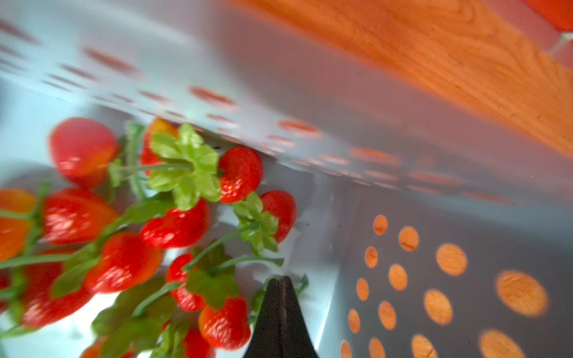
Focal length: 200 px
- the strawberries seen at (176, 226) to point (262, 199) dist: 3.7 centimetres
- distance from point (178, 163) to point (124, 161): 3.0 centimetres
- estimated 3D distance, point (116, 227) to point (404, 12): 17.2 centimetres
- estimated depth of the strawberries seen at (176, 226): 8.1 centimetres
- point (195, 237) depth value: 8.7 centimetres
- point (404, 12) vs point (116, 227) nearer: point (116, 227)
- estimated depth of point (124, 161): 8.4 centimetres
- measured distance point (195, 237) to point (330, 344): 8.6 centimetres
